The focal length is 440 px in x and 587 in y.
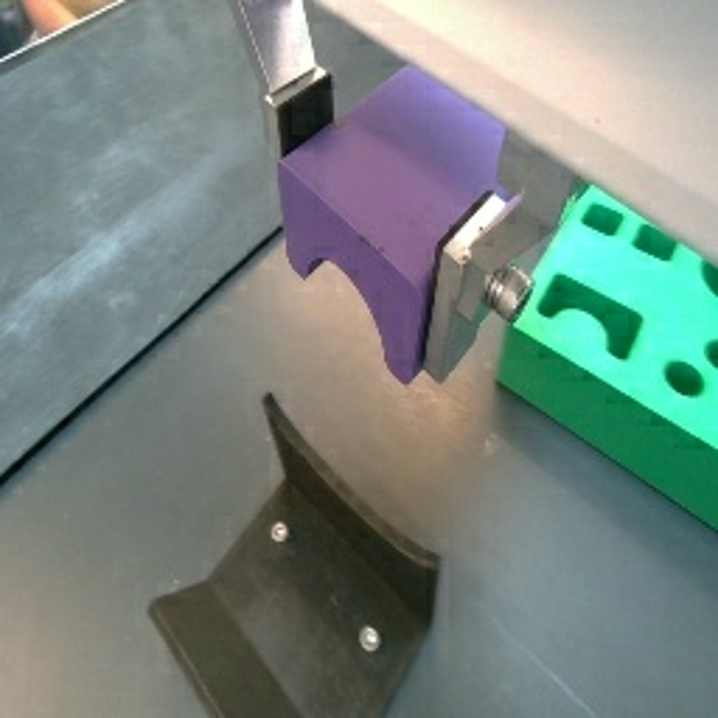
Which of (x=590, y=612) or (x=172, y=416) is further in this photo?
(x=172, y=416)

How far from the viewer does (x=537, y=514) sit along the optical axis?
283mm

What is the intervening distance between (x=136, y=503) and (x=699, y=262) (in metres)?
0.426

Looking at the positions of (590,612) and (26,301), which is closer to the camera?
(590,612)

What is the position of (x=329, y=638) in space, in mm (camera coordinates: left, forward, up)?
(12, 251, -121)

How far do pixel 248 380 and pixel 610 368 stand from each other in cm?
26.2

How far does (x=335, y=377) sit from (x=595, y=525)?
19.8 cm

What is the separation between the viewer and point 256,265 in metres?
0.432

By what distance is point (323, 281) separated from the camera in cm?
41.1

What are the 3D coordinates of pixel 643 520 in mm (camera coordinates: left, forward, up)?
(-186, 275, -77)

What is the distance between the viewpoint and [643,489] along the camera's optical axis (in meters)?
0.284

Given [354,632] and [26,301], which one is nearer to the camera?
[354,632]

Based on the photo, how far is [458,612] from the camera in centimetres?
25.8

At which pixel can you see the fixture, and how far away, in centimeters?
(304, 584), 26.7 centimeters

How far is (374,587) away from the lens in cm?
26.2

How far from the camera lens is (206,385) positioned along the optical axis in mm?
361

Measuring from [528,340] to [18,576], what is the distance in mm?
365

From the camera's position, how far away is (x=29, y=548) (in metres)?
0.303
